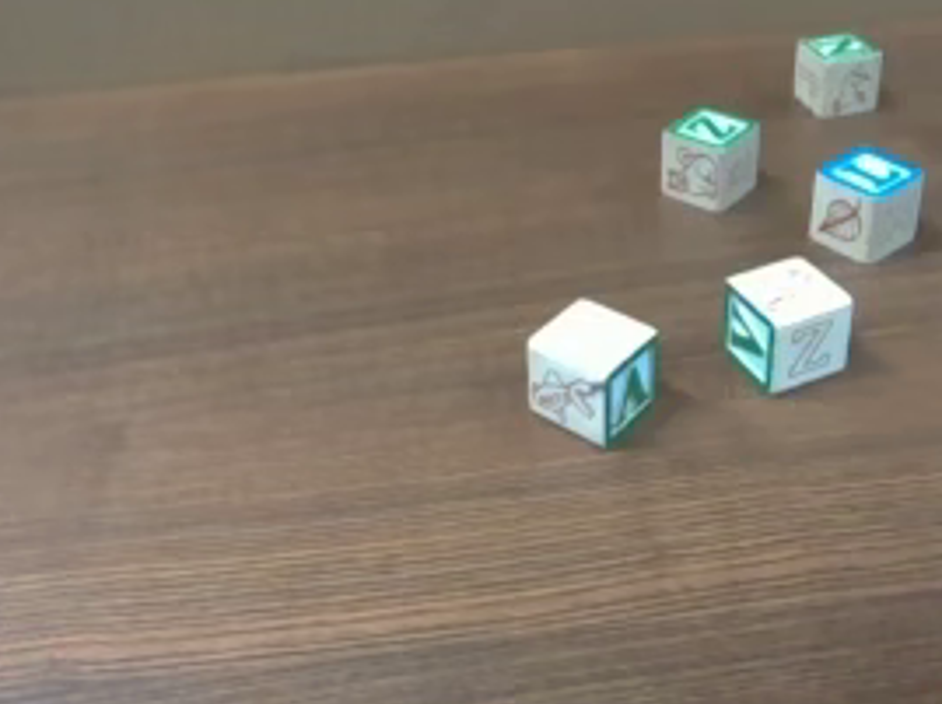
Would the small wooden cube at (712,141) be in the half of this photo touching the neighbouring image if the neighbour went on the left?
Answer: No
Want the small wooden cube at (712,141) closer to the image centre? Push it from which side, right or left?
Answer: Right
